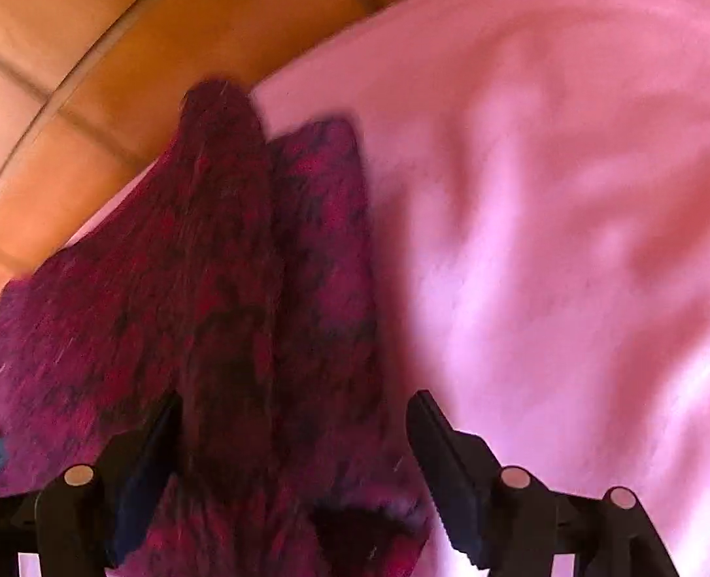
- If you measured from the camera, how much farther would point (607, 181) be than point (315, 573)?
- Approximately 46mm.
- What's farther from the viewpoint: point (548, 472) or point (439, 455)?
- Point (548, 472) is deeper.
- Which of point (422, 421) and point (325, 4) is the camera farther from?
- Point (325, 4) is the more distant one.
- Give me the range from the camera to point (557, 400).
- Depth: 116mm.
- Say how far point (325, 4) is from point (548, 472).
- 408mm or so.
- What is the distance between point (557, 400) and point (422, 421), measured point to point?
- approx 51mm
